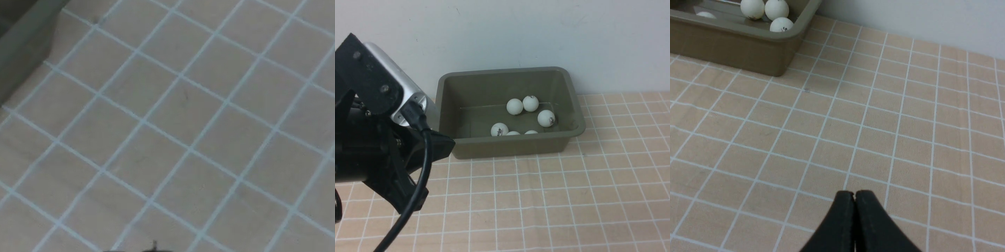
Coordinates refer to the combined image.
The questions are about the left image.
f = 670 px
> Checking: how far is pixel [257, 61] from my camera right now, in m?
about 0.517 m
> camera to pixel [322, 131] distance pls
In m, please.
about 0.482 m
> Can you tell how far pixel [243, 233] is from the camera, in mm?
about 431 mm
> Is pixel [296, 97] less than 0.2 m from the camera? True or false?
false
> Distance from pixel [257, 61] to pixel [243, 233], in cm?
about 14.7 cm
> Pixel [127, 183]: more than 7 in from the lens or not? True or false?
true
